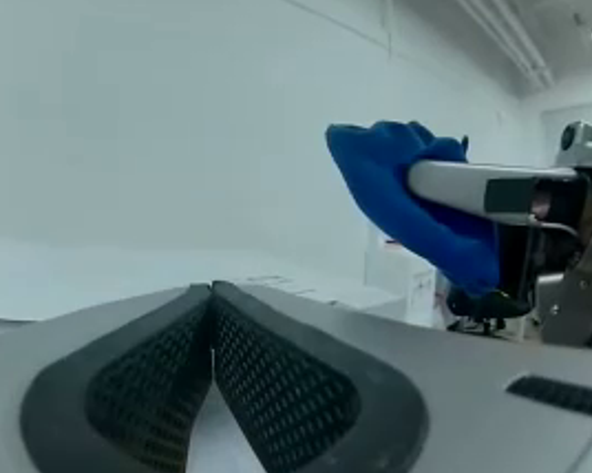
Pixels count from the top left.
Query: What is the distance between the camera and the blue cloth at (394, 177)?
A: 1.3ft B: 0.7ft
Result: B: 0.7ft
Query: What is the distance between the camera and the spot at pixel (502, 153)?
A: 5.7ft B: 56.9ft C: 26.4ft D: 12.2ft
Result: D: 12.2ft
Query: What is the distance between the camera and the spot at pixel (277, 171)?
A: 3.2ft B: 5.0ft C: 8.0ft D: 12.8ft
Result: B: 5.0ft
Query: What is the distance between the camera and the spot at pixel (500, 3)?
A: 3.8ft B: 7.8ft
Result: B: 7.8ft
